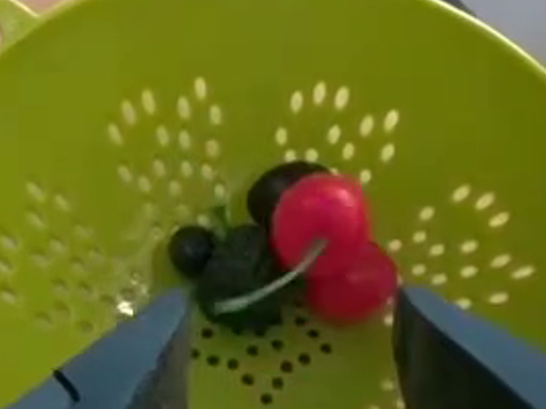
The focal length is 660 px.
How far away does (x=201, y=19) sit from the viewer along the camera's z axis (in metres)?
0.175

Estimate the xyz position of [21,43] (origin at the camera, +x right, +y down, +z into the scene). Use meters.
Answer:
(-0.056, -0.036, 0.145)

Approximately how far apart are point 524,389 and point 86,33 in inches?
5.04

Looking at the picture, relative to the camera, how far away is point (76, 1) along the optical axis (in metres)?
0.153

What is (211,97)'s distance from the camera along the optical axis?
0.188 m

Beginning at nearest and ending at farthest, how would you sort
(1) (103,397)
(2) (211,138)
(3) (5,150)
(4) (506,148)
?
(1) (103,397) → (3) (5,150) → (4) (506,148) → (2) (211,138)

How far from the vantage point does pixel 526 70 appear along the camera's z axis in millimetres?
164

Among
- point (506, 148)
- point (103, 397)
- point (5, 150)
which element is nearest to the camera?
point (103, 397)

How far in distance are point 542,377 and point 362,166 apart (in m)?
0.126

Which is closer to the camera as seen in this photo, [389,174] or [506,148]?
[506,148]

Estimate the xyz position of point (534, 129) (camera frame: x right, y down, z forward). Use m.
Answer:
(0.064, -0.018, 0.166)

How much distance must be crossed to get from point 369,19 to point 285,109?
0.114ft

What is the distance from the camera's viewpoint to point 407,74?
182mm

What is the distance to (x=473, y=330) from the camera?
0.088 m

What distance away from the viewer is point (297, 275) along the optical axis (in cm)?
17.2

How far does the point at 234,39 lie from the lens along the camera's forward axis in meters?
0.181

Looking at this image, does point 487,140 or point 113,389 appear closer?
point 113,389

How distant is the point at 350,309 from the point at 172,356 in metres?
0.097

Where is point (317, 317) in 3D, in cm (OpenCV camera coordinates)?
(1.2, 3.1, 18.3)

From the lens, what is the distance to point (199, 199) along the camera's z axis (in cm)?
19.2

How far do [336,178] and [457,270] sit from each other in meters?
0.042

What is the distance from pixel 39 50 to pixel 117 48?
22 mm

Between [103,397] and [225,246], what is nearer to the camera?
[103,397]
